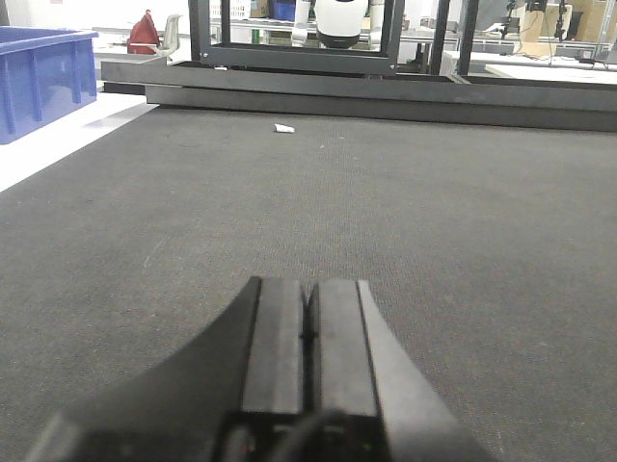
(1) Let me know the depth of the surface at (x=281, y=124). Tell me briefly.
Solution: The surface at (x=281, y=124) sits 879 mm from the camera.
(2) Does the gap between the lens and the surface at (x=207, y=88) exceed 1500 mm?
Solution: no
(3) Depth of the surface at (x=244, y=277) minus depth of the surface at (x=65, y=387)? Use a full sentence.
Solution: Compared with the surface at (x=65, y=387), the surface at (x=244, y=277) is farther from the lens by 119 mm.
(4) Tell which is farther away: the surface at (x=252, y=428) or the surface at (x=490, y=387). Use a full sentence.
Solution: Measured from the camera, the farther of the surface at (x=252, y=428) and the surface at (x=490, y=387) is the surface at (x=490, y=387).
(5) Say whether the surface at (x=27, y=413) is located less than 500 mm from the camera that shot this.
Solution: yes
